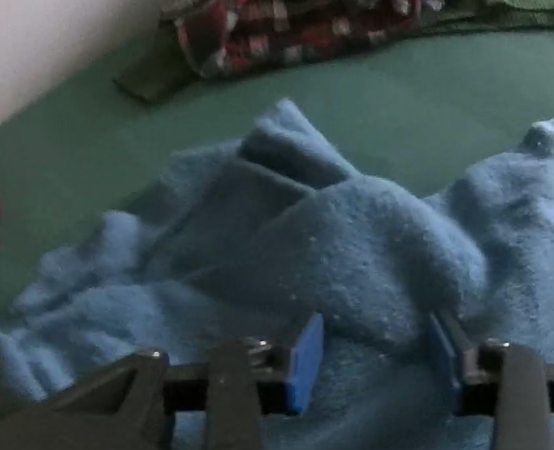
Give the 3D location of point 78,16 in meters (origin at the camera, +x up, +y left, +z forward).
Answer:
(0.176, 0.182, 0.378)

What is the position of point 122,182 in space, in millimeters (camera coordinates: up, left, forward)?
(24, 93, 282)

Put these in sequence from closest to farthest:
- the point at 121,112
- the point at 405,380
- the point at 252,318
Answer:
the point at 405,380 → the point at 252,318 → the point at 121,112

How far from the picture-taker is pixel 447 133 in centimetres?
25.3

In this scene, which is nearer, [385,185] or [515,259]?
[515,259]

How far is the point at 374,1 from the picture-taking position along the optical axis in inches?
12.51

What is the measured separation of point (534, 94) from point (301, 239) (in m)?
0.18

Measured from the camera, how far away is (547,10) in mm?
307

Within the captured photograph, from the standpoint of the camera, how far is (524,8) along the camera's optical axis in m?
0.31

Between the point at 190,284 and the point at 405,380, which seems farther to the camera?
the point at 190,284

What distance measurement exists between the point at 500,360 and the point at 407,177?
15.7 cm

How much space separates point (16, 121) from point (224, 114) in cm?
20.5

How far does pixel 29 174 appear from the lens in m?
0.31

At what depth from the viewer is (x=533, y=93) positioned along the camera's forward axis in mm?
262

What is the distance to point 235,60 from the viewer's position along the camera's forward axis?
0.33 m

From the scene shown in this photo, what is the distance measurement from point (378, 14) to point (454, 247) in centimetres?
22.2

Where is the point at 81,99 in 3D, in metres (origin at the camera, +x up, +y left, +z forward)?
(0.097, 0.161, 0.363)

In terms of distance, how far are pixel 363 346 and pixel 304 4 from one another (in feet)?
0.91

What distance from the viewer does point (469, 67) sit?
290 mm

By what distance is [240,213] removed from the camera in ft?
0.71

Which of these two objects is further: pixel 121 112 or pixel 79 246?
pixel 121 112

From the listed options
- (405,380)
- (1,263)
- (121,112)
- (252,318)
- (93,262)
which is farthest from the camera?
(121,112)

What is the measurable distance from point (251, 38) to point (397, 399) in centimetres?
27.2
